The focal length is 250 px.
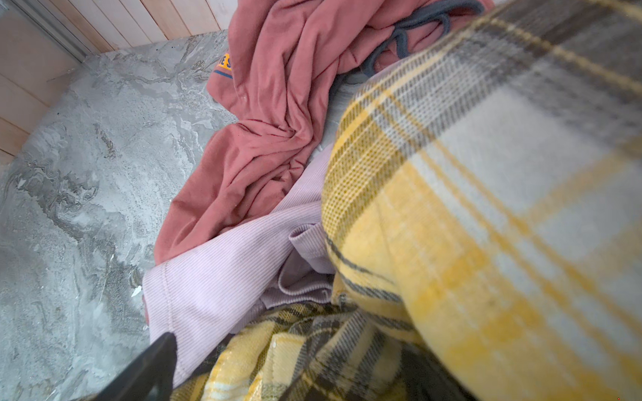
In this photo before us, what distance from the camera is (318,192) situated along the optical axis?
179 millimetres

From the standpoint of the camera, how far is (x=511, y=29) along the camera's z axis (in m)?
0.067

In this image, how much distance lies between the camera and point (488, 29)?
0.233 feet

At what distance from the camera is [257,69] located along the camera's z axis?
19.9 cm

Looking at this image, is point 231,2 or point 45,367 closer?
point 45,367

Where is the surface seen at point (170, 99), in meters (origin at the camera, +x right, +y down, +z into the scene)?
(-0.222, -0.140, 0.347)

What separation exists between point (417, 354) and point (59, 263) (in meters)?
0.401

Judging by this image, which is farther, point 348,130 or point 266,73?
point 266,73

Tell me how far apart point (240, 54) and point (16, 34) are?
63.2cm

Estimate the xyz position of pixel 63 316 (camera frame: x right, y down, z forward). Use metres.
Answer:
(-0.279, 0.119, 0.238)

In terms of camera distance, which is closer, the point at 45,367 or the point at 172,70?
the point at 45,367

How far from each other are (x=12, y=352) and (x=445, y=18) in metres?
0.539

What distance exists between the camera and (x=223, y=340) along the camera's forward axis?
0.145 meters

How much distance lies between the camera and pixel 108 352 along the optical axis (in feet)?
0.686

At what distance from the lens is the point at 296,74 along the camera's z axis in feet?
0.637

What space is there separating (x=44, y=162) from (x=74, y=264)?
266 millimetres

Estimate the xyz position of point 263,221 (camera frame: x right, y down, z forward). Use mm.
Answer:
(-35, 12, 147)

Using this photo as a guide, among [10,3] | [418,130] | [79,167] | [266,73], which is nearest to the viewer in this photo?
[418,130]

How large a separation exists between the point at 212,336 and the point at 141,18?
0.560m

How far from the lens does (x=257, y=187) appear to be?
204 millimetres

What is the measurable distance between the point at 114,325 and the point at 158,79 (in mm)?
349

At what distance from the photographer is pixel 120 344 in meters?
0.209

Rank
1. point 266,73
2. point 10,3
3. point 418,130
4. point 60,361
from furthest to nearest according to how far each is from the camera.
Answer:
point 10,3 > point 60,361 > point 266,73 > point 418,130
